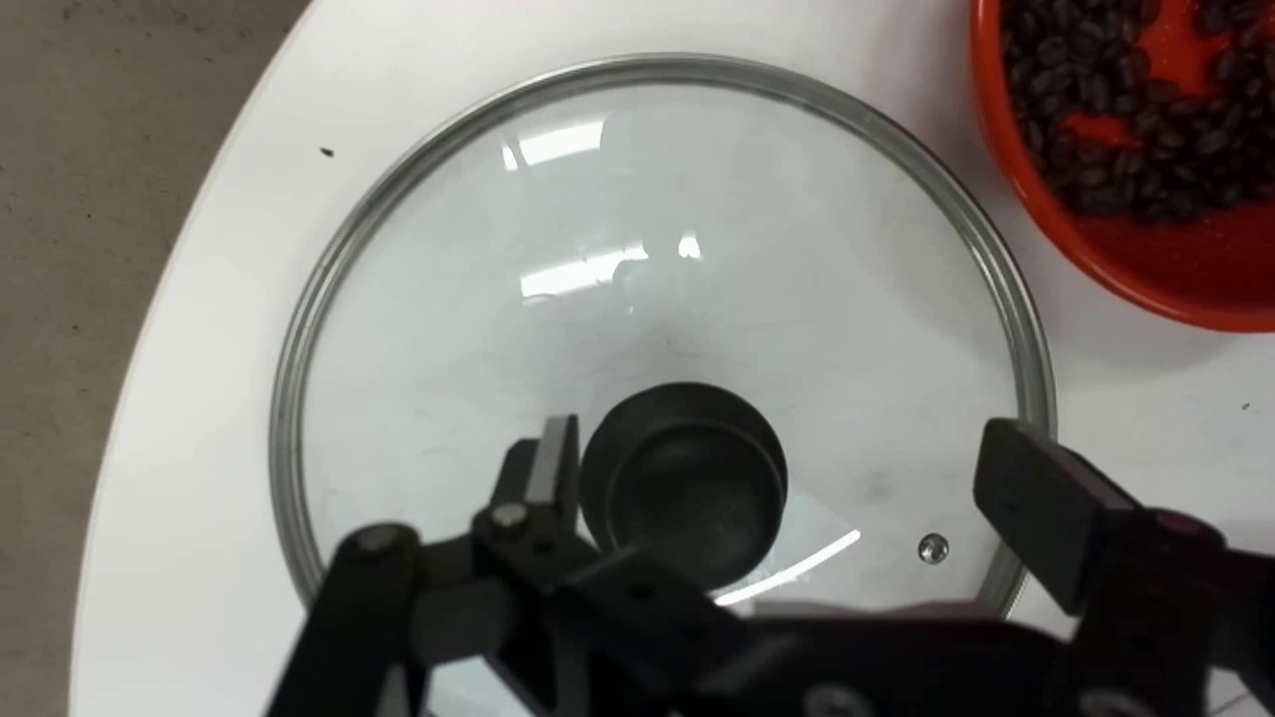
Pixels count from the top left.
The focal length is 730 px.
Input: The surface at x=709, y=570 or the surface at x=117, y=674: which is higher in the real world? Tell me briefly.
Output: It's the surface at x=709, y=570.
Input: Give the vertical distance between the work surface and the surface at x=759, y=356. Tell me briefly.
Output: It's 0.0 centimeters up.
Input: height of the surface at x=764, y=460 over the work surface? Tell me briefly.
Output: It's 5.2 centimeters up.
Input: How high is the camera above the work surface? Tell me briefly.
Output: The camera is at 23.1 centimeters.
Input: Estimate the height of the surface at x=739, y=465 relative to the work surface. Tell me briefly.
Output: Its height is 5.3 centimeters.
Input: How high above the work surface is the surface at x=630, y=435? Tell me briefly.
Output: Its height is 4.7 centimeters.
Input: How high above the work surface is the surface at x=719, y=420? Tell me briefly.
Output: Its height is 4.8 centimeters.
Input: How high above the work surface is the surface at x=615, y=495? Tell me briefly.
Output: It's 5.3 centimeters up.
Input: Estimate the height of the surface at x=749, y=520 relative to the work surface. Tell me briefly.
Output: It's 5.5 centimeters up.
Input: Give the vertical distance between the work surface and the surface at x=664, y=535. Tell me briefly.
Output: Its height is 5.5 centimeters.
